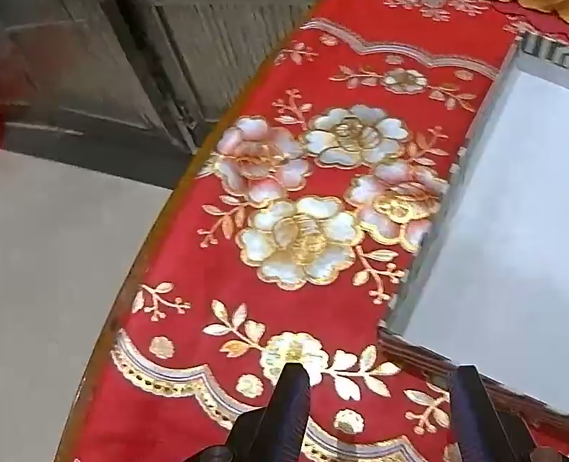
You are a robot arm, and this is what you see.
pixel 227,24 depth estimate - 90.5 cm.
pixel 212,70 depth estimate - 107.7 cm.
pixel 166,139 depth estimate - 138.0 cm.
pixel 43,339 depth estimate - 125.0 cm.
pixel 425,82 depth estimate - 27.3 cm.
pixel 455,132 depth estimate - 24.6 cm.
